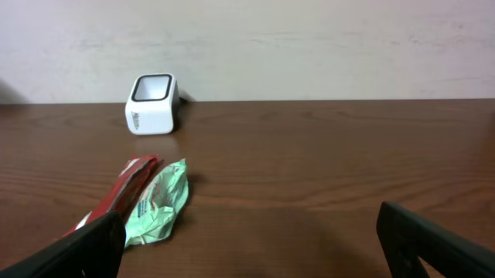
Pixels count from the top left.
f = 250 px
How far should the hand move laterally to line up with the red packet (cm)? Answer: left 15.1cm
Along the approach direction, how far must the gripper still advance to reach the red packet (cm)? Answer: 19.5cm
